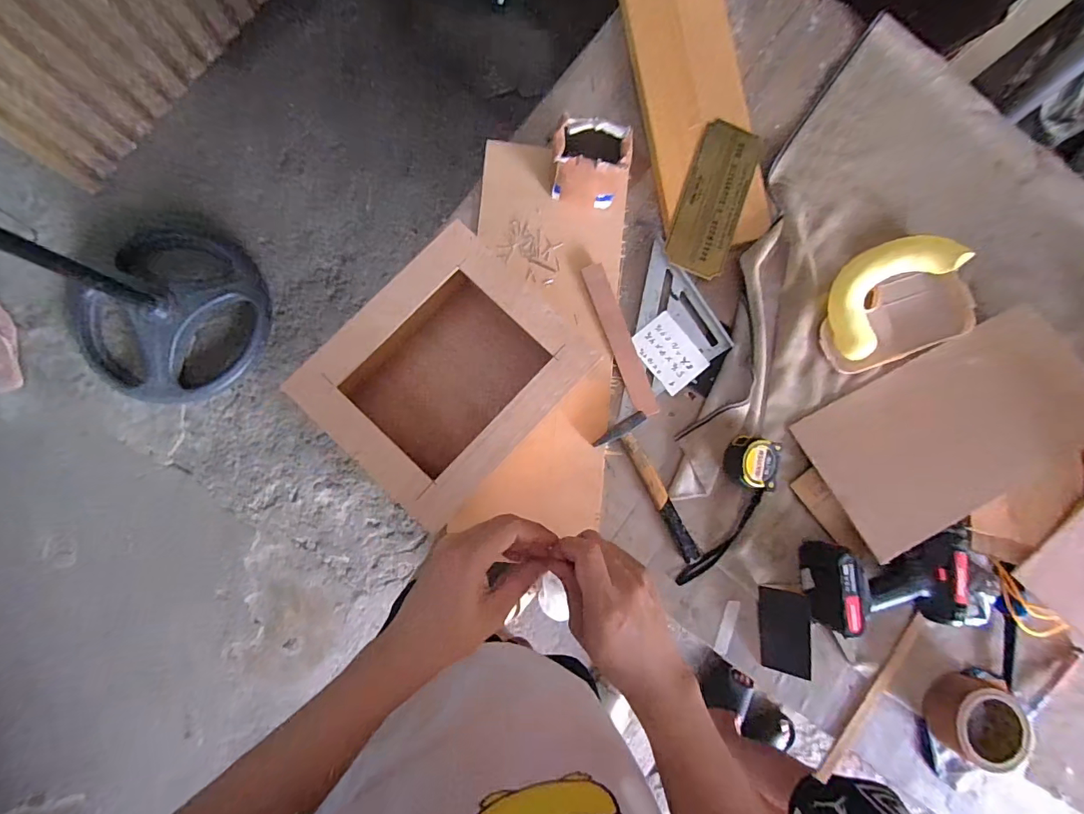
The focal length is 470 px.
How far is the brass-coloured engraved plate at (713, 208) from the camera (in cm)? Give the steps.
Edges: (738, 126), (688, 273)
Actual size across the view ~ 21.4 cm
Size in the image = sqrt((738 - 688)**2 + (273 - 126)**2) = 155 px
Depth = focal length * actual size / size in the image = 470 * 21.4 / 155 = 64.9 cm
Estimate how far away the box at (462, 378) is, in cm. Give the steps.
Edges: (368, 300), (596, 528)
Actual size across the view ~ 36.8 cm
Size in the image = sqrt((596 - 368)**2 + (528 - 300)**2) = 322 px
Depth = focal length * actual size / size in the image = 470 * 36.8 / 322 = 53.7 cm
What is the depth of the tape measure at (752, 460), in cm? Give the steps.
Edges: (723, 464), (779, 464)
Actual size across the view ~ 7.4 cm
Size in the image = 779 - 723 = 56 px
Depth = focal length * actual size / size in the image = 470 * 7.4 / 56 = 62.1 cm
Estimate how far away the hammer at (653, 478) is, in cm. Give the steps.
Edges: (607, 431), (702, 555)
Actual size across the view ~ 20.2 cm
Size in the image = sqrt((702 - 607)**2 + (555 - 431)**2) = 156 px
Depth = focal length * actual size / size in the image = 470 * 20.2 / 156 = 60.9 cm
